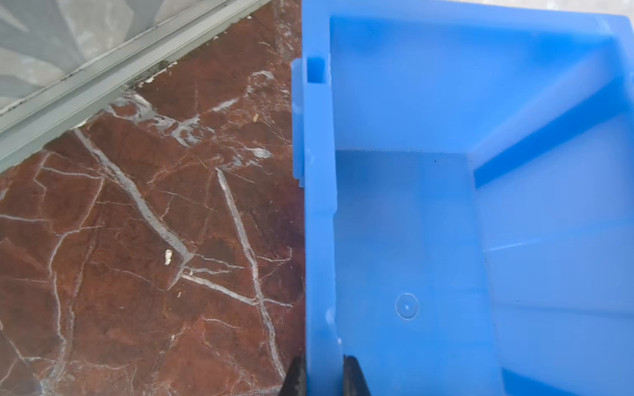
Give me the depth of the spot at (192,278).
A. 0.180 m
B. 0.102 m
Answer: A. 0.180 m
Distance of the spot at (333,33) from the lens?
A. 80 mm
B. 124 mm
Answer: B. 124 mm
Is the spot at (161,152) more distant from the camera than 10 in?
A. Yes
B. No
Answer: B. No
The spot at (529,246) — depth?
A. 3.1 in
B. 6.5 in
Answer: B. 6.5 in
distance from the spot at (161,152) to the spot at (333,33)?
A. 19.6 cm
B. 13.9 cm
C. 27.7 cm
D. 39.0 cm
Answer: B. 13.9 cm
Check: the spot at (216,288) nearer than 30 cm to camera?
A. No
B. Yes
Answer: B. Yes
